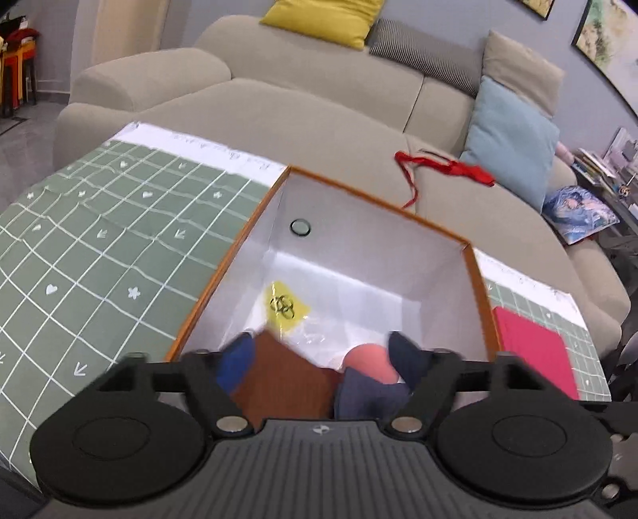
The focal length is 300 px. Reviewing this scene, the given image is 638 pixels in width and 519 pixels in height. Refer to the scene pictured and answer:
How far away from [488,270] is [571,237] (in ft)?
2.322

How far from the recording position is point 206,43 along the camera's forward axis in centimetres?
92.2

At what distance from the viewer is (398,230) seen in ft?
0.988

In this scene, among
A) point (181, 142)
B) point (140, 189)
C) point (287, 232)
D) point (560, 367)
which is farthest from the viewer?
point (181, 142)

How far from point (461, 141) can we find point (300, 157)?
0.783 m

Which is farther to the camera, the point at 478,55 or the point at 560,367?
the point at 478,55

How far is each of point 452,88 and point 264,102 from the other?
761 mm

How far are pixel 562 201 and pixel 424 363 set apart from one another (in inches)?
50.45

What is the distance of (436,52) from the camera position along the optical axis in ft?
2.957

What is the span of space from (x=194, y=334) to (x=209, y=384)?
75mm

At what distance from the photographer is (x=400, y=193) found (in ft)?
2.025

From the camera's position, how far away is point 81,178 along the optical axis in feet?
1.073

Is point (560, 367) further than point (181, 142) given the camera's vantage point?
No

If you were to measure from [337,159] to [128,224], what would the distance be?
0.447m

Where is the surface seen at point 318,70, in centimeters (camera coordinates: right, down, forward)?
(-0.7, -73.9, 95.3)

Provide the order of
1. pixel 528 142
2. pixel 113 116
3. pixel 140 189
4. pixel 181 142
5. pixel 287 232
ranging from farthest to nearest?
1. pixel 528 142
2. pixel 113 116
3. pixel 181 142
4. pixel 140 189
5. pixel 287 232

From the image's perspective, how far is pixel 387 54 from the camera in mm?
924

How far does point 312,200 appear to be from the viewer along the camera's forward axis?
29.7 centimetres

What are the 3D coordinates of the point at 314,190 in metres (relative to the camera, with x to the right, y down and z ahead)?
(-0.005, -0.075, 0.289)

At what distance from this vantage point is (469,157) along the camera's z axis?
91.4 cm

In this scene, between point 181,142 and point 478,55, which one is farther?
point 478,55

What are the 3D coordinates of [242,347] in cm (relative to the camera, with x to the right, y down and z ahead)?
(-3.1, 3.3, 11.4)

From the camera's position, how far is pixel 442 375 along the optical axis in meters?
0.077
